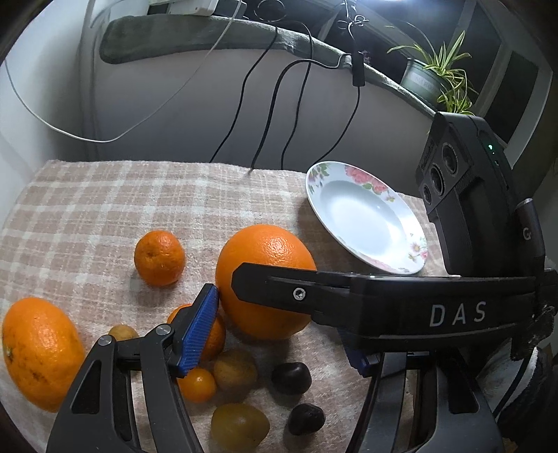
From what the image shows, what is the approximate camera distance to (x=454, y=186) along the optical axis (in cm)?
8.0

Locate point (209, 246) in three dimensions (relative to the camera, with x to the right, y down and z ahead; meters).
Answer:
(-0.055, 0.012, 0.174)

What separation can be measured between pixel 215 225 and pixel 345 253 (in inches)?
5.27

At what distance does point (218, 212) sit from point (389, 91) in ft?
1.346

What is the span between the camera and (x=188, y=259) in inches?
6.32

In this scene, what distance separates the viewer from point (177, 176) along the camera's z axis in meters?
0.212

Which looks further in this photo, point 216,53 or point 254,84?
point 254,84

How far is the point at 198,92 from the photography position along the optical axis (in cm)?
28.1

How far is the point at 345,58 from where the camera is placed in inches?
10.39

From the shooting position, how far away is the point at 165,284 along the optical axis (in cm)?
13.4

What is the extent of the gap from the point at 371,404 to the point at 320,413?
0.267 ft

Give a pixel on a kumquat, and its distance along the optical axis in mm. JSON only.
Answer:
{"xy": [197, 385], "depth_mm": 89}

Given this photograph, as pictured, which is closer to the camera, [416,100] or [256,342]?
[256,342]

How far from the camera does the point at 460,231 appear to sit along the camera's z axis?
0.082 metres

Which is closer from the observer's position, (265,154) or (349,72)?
(349,72)

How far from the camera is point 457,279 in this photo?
43 mm

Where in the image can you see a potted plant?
(436, 74)

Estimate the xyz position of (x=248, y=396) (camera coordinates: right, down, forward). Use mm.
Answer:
(-17, 105, 107)

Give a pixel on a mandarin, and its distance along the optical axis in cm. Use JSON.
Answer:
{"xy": [160, 257], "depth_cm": 12.4}

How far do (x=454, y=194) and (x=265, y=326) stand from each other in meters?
0.124
